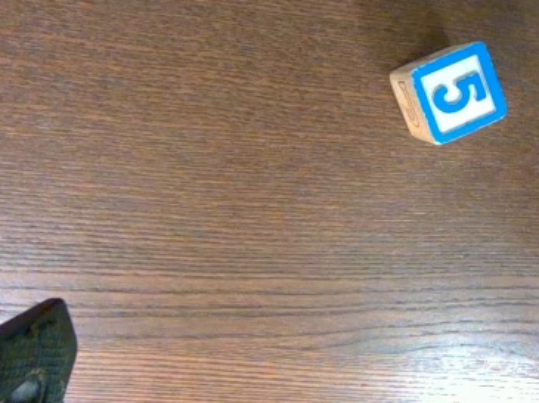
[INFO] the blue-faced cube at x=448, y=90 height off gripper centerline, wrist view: 1.6cm up
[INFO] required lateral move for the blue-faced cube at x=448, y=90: Right
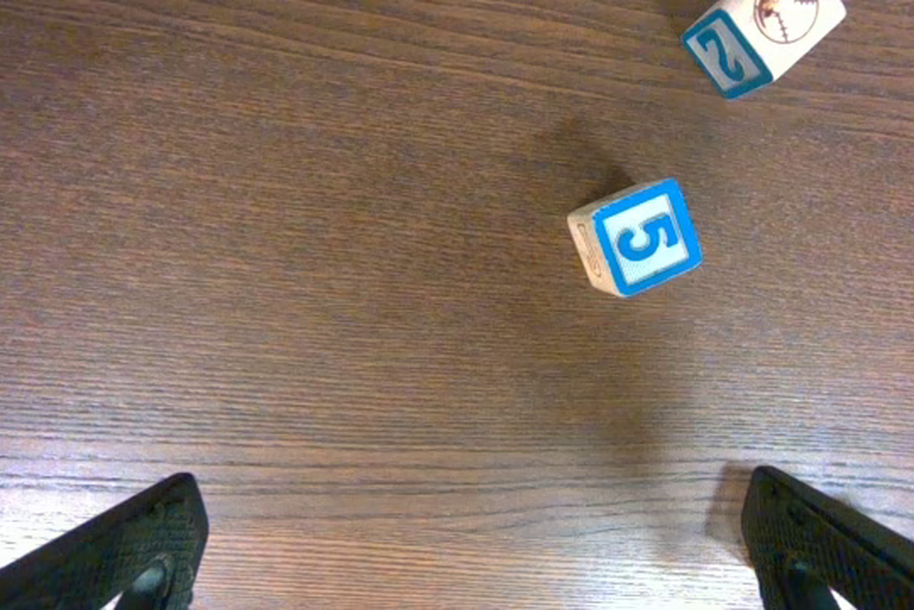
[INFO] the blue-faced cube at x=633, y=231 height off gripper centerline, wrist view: 1.7cm up
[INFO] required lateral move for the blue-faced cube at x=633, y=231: Right
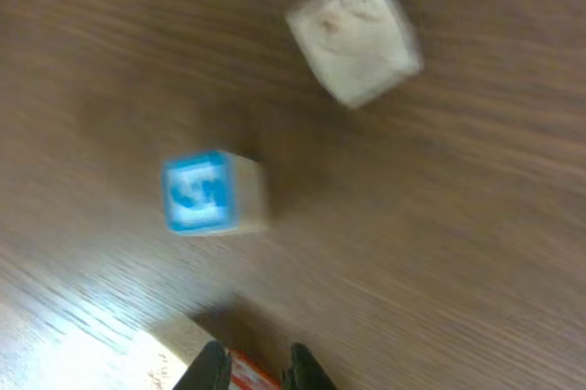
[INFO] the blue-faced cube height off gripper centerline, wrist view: 1.4cm up
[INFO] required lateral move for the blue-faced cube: Left
